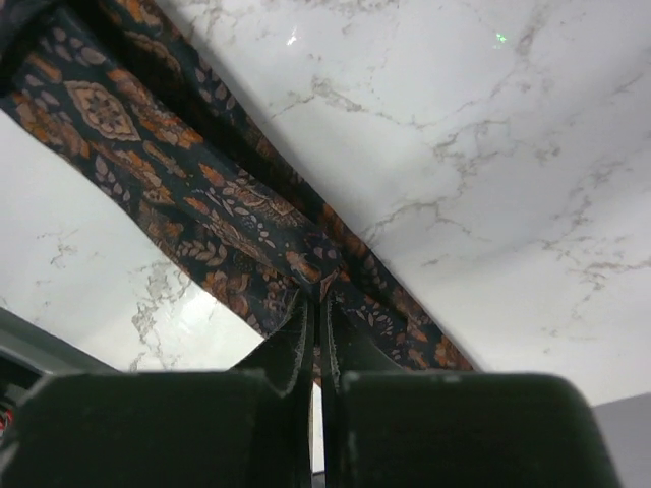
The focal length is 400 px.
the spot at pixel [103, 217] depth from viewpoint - 15 cm
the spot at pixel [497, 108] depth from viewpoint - 11 cm
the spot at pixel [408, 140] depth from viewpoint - 12 cm
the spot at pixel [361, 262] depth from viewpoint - 15 cm
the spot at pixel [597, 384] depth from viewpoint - 19 cm
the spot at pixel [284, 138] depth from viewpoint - 12 cm
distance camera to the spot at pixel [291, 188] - 13 cm
